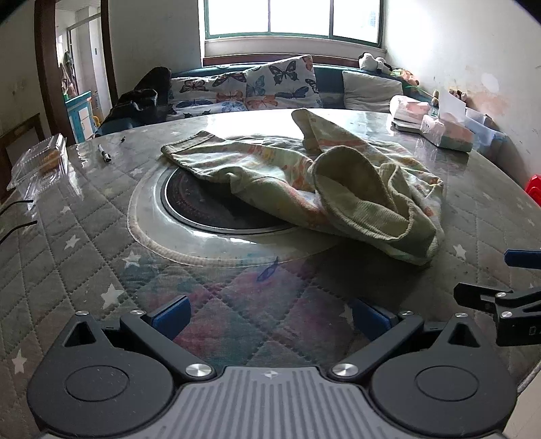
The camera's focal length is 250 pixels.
How far apart are the table at [85, 220] and the surface at [309, 25] in real space, point to point?
~117.8 inches
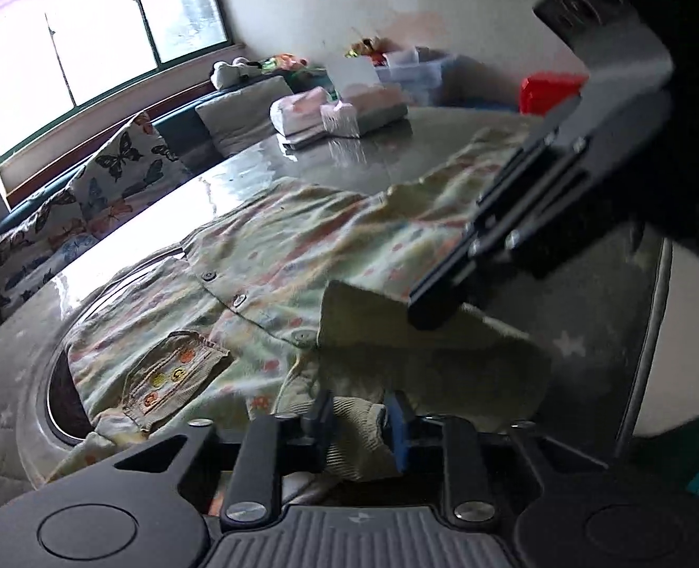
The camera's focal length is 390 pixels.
How far apart are the red box at [548, 87] and the surface at [530, 27] in real space, point to point?
~18.1 inches
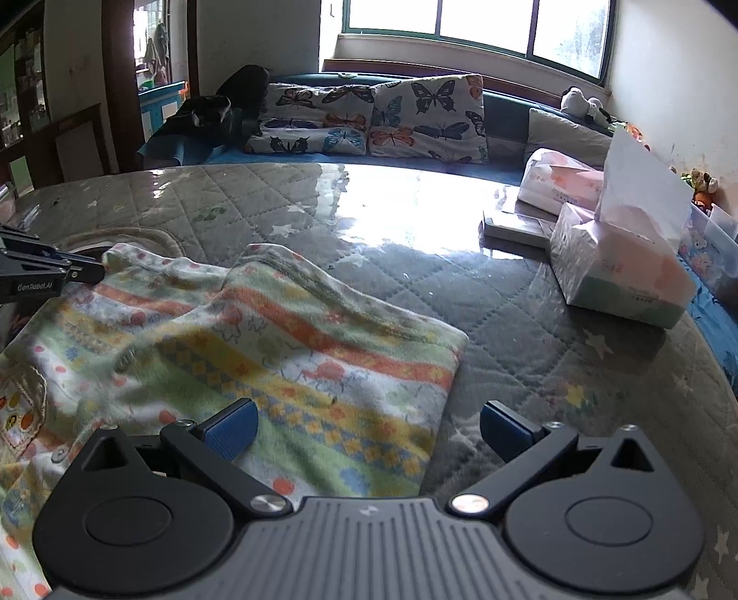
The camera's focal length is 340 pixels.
How far apart are the quilted grey table cover at [531, 324] and the tissue box at [624, 273] in real space, point to point?
~3.4 inches
